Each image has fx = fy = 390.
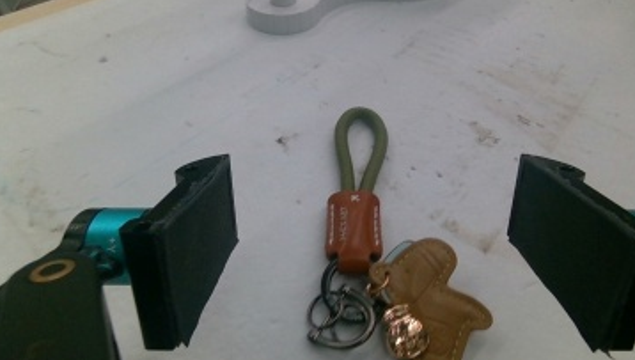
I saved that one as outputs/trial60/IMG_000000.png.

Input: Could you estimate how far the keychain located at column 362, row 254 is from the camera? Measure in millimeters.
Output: 157 mm
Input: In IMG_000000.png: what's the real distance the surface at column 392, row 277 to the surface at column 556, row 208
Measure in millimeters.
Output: 76 mm
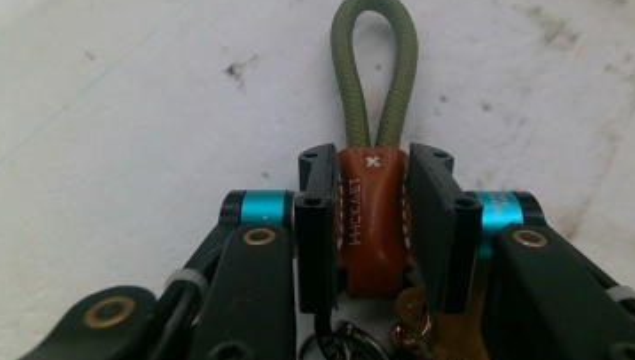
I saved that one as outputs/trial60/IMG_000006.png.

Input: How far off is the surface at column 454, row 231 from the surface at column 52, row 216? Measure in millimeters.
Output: 118 mm
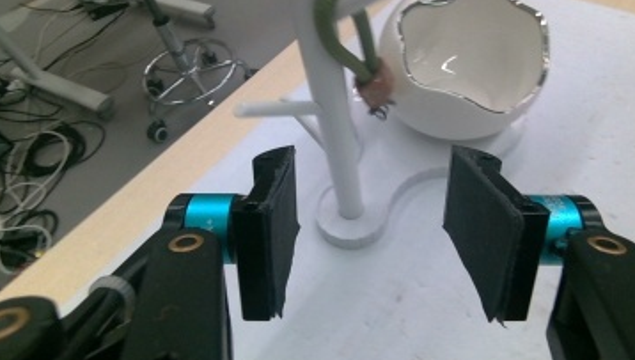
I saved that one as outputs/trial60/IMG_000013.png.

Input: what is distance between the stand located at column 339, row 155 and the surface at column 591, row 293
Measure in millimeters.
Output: 188 mm
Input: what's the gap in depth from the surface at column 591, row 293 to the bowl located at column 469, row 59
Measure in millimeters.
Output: 264 mm
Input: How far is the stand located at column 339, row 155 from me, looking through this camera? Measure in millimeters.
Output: 242 mm
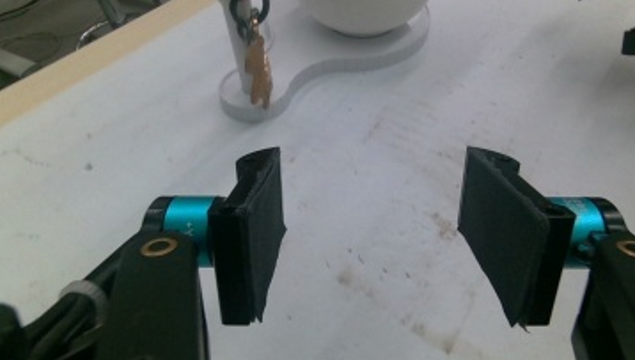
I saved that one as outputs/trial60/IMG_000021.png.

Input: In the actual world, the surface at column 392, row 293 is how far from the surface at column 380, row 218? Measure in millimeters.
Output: 51 mm
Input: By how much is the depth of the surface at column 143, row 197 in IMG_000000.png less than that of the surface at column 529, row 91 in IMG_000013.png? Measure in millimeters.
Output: 87 mm
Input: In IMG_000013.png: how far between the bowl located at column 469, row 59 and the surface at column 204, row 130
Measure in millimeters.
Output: 275 mm
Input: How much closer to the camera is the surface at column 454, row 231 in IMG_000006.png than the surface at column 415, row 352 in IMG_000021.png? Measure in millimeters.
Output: 137 mm
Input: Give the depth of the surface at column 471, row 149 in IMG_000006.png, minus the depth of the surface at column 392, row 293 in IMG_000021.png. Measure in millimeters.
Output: -110 mm
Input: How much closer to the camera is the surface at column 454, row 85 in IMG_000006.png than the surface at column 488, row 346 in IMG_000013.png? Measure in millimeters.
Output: 121 mm
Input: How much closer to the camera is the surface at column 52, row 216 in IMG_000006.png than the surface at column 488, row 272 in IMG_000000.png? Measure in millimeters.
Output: 41 mm
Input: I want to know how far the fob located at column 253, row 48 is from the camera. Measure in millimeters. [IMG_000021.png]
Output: 262 mm
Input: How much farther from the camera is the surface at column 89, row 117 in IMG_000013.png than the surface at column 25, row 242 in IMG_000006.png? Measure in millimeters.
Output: 1251 mm
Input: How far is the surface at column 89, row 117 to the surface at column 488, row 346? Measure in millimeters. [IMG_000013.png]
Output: 1476 mm
